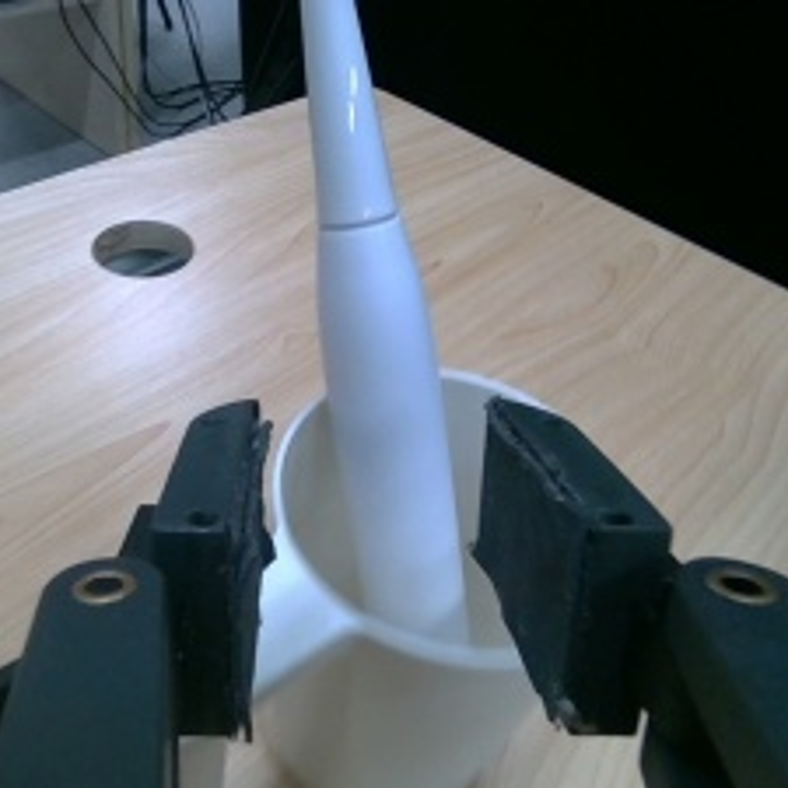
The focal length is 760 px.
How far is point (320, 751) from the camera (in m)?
0.181
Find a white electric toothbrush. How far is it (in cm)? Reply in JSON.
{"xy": [383, 397], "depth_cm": 14.7}
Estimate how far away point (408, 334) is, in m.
0.144
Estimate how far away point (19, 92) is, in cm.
178.9
